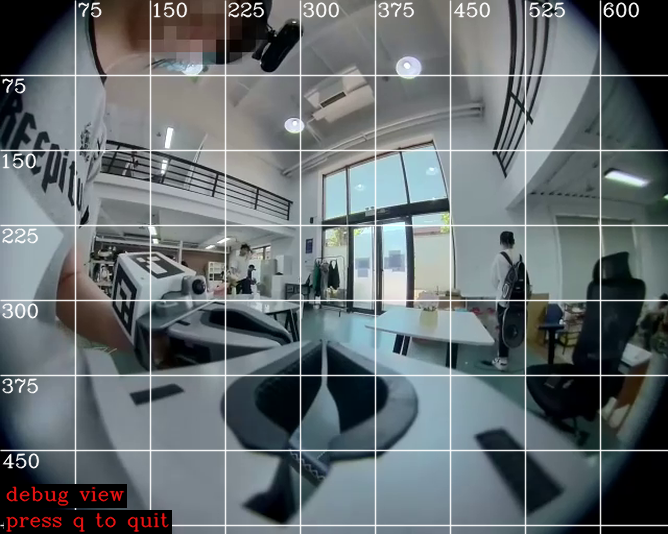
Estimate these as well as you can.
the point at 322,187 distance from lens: 4.79 m
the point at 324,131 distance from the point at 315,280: 4.43 m
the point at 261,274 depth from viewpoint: 5.43 m
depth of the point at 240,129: 3.19 m
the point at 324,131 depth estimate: 3.88 m
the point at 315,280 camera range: 4.30 m
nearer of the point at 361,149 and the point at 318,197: The point at 361,149
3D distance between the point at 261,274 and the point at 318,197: 3.33 m
